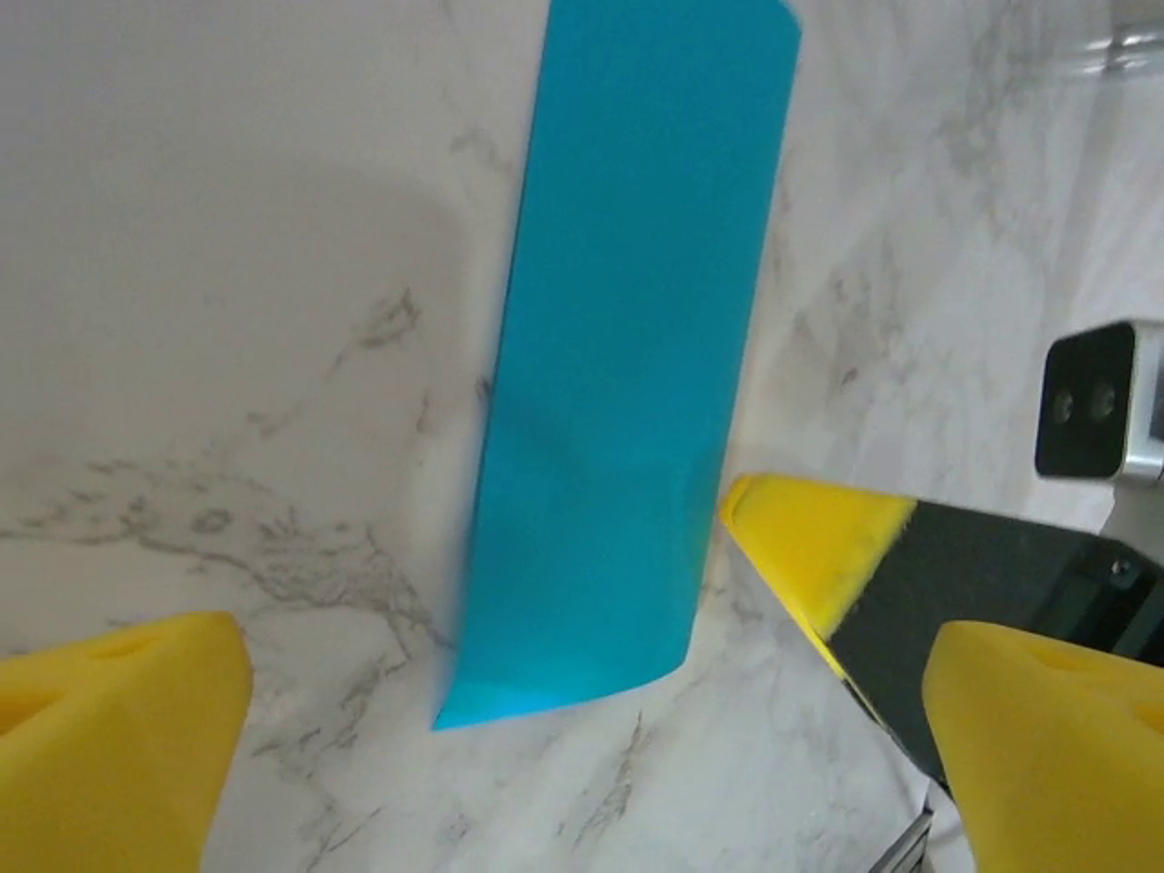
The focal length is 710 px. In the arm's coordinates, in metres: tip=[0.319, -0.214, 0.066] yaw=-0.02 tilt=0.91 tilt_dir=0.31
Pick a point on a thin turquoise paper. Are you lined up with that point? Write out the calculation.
Thin turquoise paper: at (661, 110)
Going straight down, the gripper lands at: (350, 544)
Error right in the image ≈ 0.091 m
Error up in the image ≈ 0.086 m
Image right, in the arm's axes = (cos(yaw), sin(yaw)) = (cos(-0.02), sin(-0.02)) = (1.000, -0.020)
Image up, in the arm's axes = (-sin(yaw), cos(yaw)) = (0.020, 1.000)
Move = error right · image right + error up · image up = 0.091 · (1.000, -0.020) + 0.086 · (0.020, 1.000) = (0.093, 0.084) m
New position = tip + move = (0.319, -0.214) + (0.093, 0.084) = (0.412, -0.130) m
Distance to move = √(0.093² + 0.084²) = 0.125 m
Lined up (within 0.02 m)? 0.125 ≥ 0.02, so no
